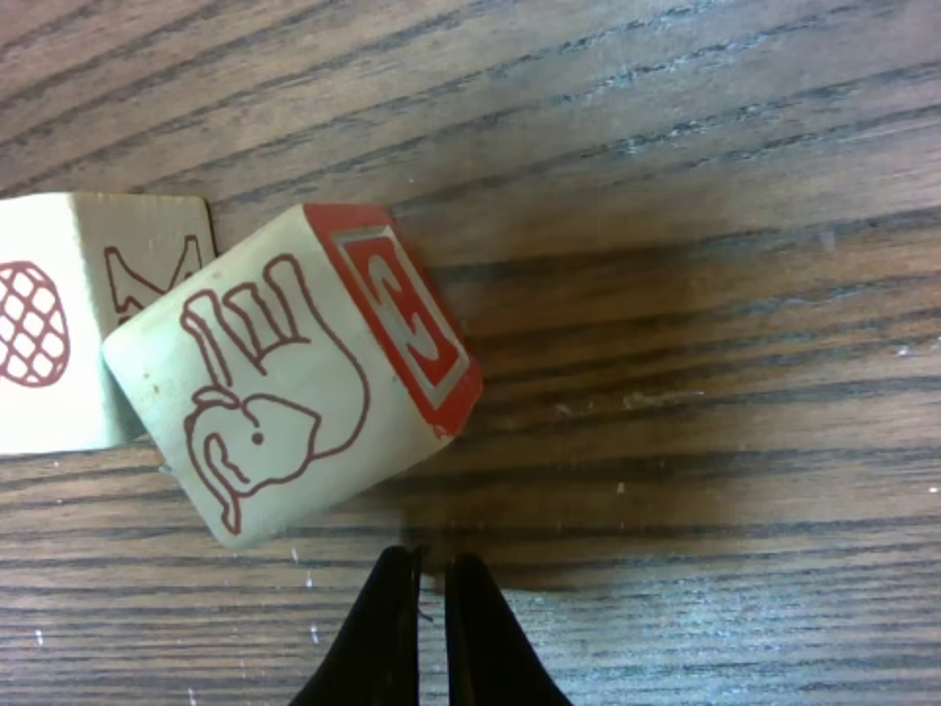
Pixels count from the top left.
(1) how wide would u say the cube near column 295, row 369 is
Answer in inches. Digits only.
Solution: 1.5
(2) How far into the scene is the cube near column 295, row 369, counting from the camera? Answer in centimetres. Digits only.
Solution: 6.7
